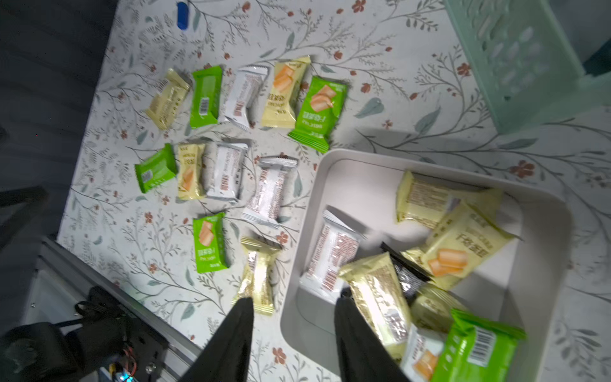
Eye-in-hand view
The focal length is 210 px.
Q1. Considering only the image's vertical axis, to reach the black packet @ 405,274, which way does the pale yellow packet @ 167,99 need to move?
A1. Down.

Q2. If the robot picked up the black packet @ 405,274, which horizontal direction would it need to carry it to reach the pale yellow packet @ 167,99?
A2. Left.

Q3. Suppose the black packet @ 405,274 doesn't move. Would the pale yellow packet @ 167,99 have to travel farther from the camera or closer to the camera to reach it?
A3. Closer.

